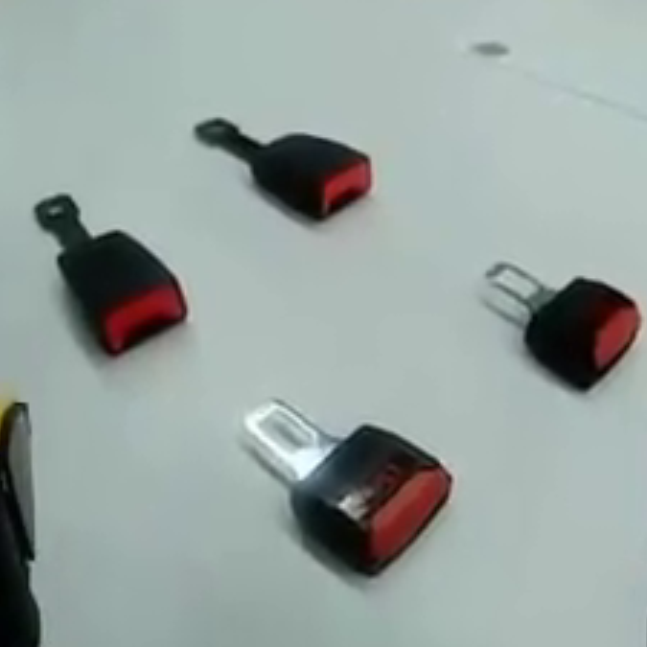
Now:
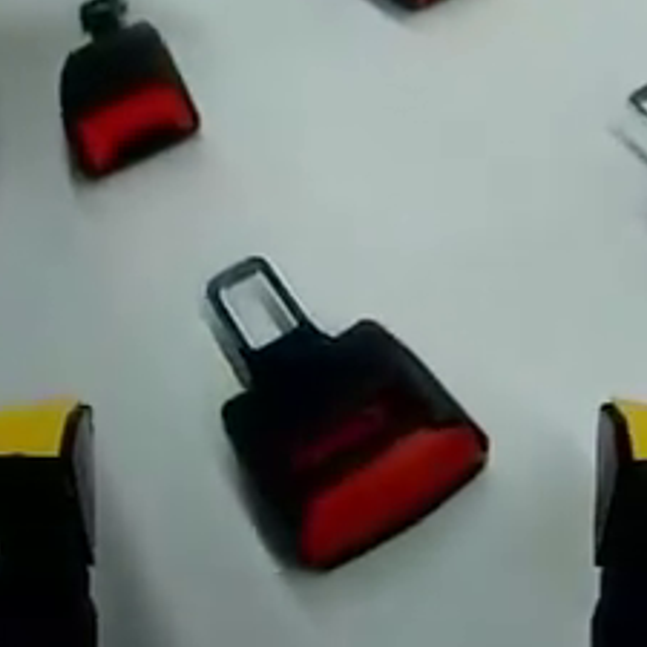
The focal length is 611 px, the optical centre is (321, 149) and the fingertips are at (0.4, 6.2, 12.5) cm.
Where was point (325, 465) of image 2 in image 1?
[367, 505]
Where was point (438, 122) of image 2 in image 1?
[355, 301]
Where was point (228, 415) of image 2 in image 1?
[293, 500]
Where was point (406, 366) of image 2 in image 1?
[396, 444]
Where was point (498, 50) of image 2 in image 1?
[384, 246]
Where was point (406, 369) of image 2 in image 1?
[397, 445]
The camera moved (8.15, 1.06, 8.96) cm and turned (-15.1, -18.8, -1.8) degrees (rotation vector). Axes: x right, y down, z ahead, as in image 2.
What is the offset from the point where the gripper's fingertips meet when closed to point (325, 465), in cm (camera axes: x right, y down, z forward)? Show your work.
In image 1: (367, 505)
Lens distortion: noticeable, but triangulation still works here
Corrected for the turn = (367, 505) rotated by (15.1, 18.8, 1.8) degrees = (556, 335)
Disparity in x = 556 - 325 = 231 px
Pixels from centre = 556 - 321 = 235 px
Depth = (focal length * move right - pixels from centre * move ahead) / disparity = (611 * 8.15 - 235 * 8.96) / 231 = (4979.65 - 2105.6) / 231 = 2874.05 / 231 = 12.4 cm
Right of the camera: about 0.1 cm
Down from the camera: about 7.1 cm
Offset = (right, down, depth) - fingertips = (0.1, 7.1, 12.4) - (0.4, 6.2, 12.5) = (-0.3, 0.9, -0.1) cm
Between the fingers? yes
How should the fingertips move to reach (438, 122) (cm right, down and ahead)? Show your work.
In image 1: (355, 301)
Lens distortion: small
Corrected for the turn = (355, 301) rotated by (15.1, 18.8, 1.8) degrees = (562, 145)
Disparity in x = 562 - 438 = 124 px
Pixels from centre = 562 - 321 = 241 px
Depth = (focal length * move right - pixels from centre * move ahead) / disparity = (611 * 8.15 - 241 * 8.96) / 124 = (4979.65 - 2159.36) / 124 = 2820.29 / 124 = 22.7 cm
Right of the camera = (x - centre x) * depth / focal length = (438 - 321) * 22.7 / 611 = 4.3 cm
Down from the camera = (y - centre y) * depth / focal length = (122 - 149) * 22.7 / 611 = -1.0 cm
Offset = (right, down, depth) - fingertips = (4.3, -1.0, 22.7) - (0.4, 6.2, 12.5) = (3.9, -7.2, 10.2) cm
Between the fingers? no
